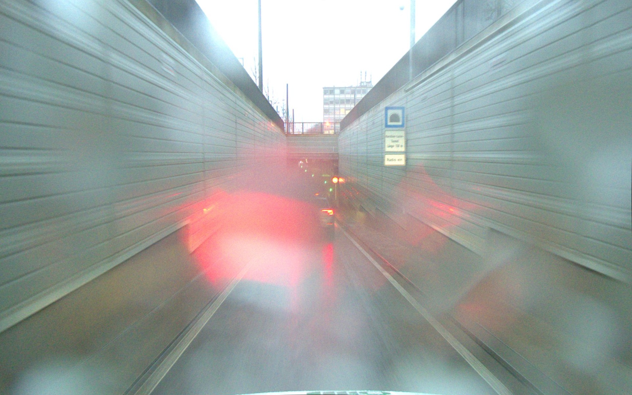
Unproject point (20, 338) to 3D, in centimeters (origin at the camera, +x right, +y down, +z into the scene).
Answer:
(-205, 94, 362)

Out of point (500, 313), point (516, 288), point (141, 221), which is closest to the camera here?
point (141, 221)

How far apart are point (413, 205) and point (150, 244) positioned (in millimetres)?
9661

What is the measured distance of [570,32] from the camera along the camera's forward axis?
5795 millimetres

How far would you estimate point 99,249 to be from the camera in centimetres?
496

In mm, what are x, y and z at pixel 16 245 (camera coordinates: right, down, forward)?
(-2002, 319, 3498)

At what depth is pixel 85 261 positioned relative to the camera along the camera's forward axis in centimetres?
462

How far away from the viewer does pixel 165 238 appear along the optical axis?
7.32 meters

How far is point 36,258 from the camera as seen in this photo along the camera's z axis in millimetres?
3785

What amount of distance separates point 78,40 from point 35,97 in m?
0.99

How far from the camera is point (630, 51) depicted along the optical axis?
15.5 ft

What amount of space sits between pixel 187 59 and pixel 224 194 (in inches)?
177

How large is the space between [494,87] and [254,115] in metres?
12.8

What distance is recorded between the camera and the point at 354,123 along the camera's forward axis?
1507 cm

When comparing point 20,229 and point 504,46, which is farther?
point 504,46

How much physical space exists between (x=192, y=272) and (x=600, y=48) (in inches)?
265

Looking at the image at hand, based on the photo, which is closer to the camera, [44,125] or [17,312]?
[17,312]

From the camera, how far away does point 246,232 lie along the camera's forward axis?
16829mm

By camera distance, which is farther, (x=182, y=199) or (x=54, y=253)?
(x=182, y=199)

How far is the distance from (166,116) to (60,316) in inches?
142

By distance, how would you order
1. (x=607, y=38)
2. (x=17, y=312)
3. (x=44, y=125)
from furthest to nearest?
1. (x=607, y=38)
2. (x=44, y=125)
3. (x=17, y=312)

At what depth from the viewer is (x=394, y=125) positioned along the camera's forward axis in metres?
15.0

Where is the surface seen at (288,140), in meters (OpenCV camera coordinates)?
(-3.10, -4.81, 50.03)
